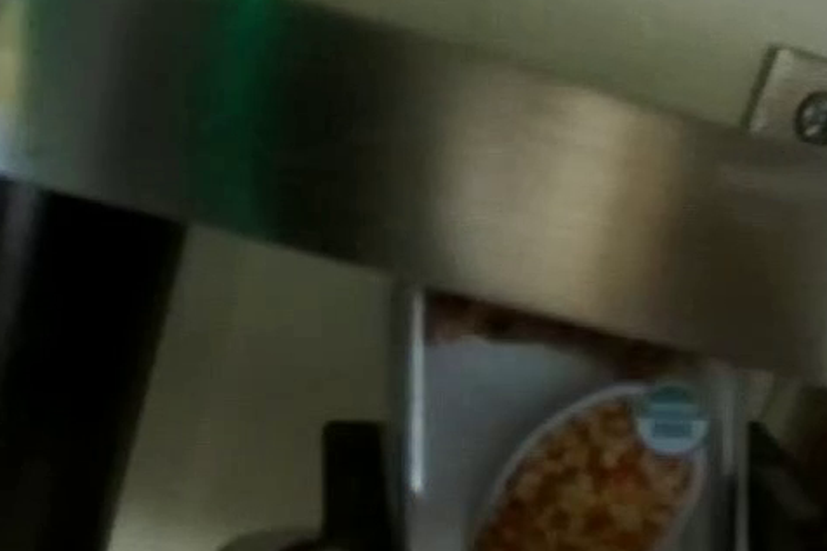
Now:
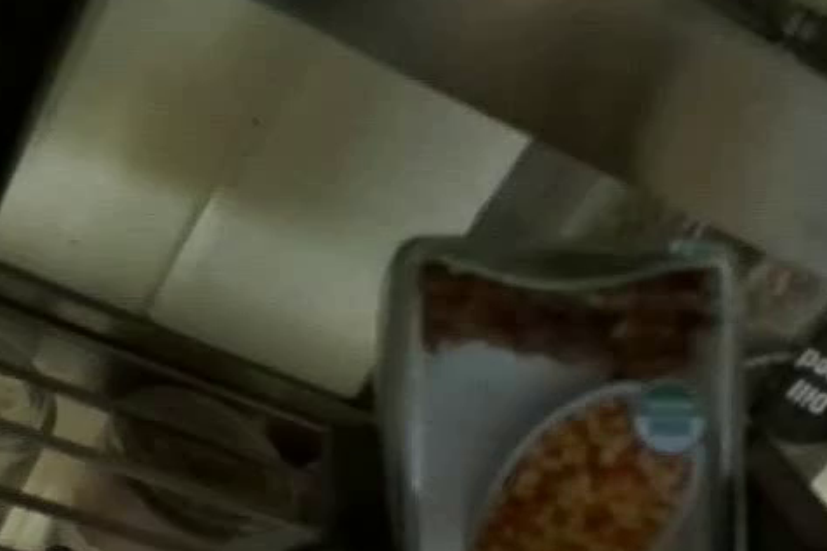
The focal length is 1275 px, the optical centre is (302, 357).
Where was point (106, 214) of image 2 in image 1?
out of view
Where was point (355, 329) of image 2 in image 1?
out of view
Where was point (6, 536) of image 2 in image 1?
out of view
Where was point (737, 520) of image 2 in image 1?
on the gripper
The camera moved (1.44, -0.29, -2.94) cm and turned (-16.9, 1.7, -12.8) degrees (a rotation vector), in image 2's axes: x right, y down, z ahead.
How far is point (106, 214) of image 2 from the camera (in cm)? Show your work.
Same point in image 1: out of view, so can't triangulate
Depth ≈ 26.7 cm
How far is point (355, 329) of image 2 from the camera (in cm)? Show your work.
Same point in image 1: out of view, so can't triangulate
Depth ≈ 28.9 cm
